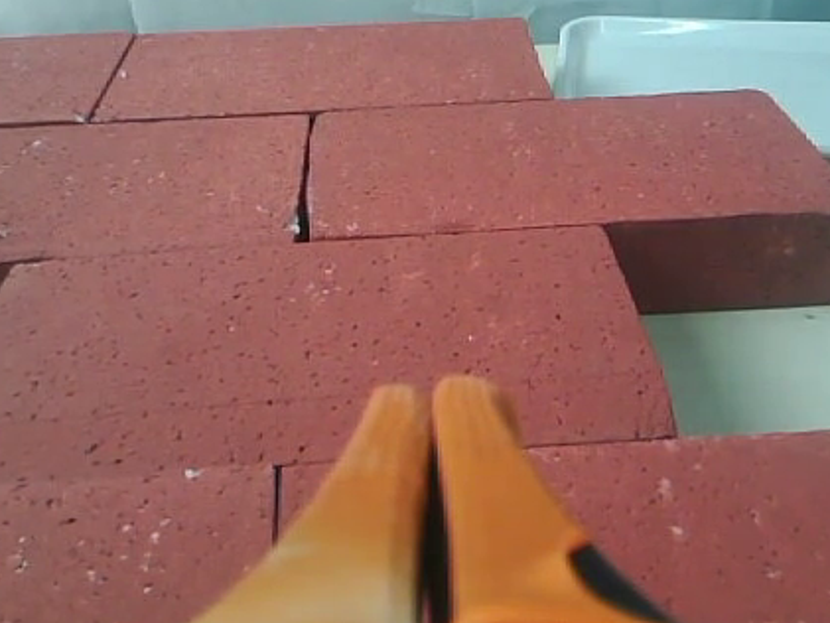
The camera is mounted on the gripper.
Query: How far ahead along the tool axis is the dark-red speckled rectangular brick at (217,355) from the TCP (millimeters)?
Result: approx. 196 millimeters
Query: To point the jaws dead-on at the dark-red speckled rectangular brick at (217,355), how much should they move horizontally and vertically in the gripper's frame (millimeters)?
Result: left 74 millimeters and down 97 millimeters
